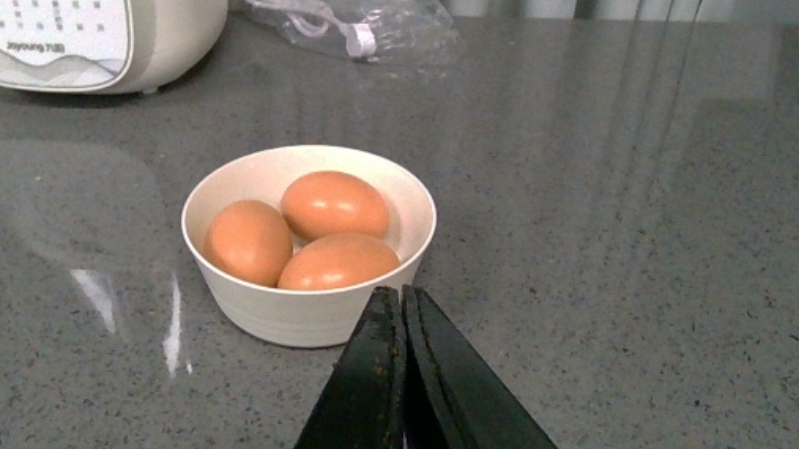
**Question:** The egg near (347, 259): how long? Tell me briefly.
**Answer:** End to end, the egg near (347, 259) spans about 5.0 cm.

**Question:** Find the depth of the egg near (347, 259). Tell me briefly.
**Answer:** In camera coordinates, the egg near (347, 259) has a depth of 27.2 cm.

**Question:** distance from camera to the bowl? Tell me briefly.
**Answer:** The depth of the bowl is 26.3 cm.

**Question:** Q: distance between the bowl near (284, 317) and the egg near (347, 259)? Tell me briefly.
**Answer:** The Euclidean distance from the bowl near (284, 317) to the egg near (347, 259) measures 3.6 cm.

